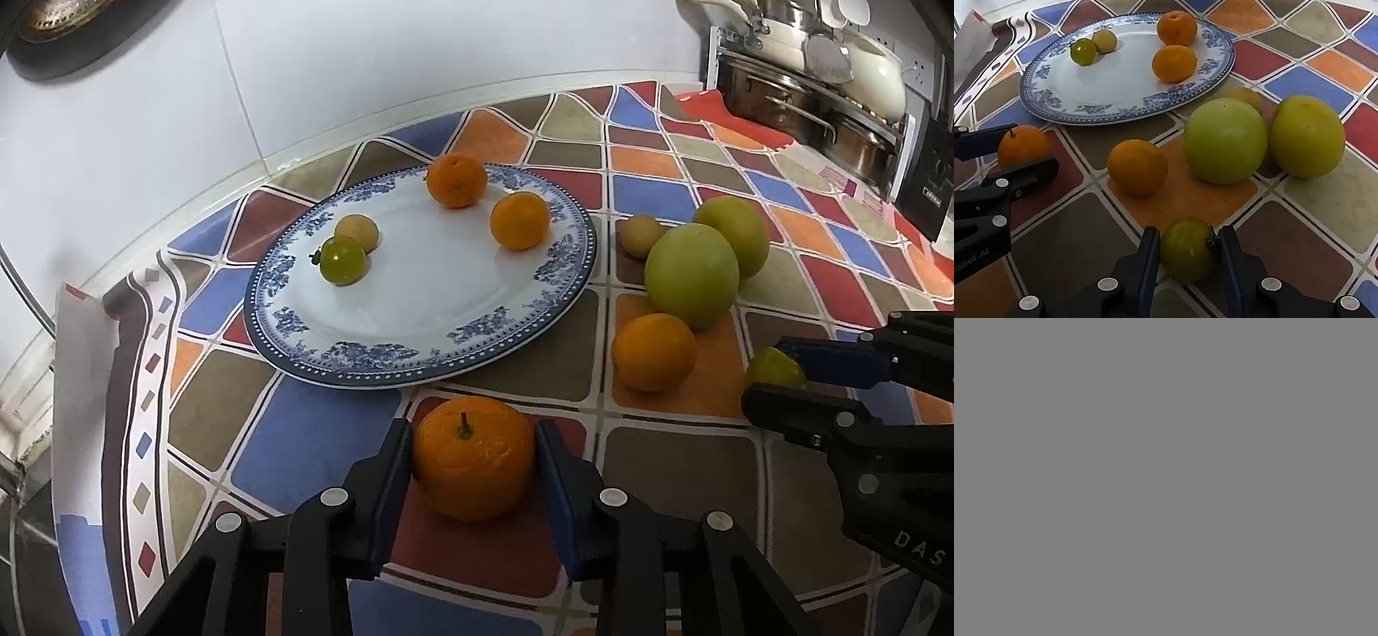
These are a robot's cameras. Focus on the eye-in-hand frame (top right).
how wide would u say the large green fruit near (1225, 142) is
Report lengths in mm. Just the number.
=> 47
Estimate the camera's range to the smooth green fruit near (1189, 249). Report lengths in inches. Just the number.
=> 4.3
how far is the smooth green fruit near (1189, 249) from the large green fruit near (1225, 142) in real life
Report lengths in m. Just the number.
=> 0.058
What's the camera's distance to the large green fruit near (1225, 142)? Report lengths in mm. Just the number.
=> 136
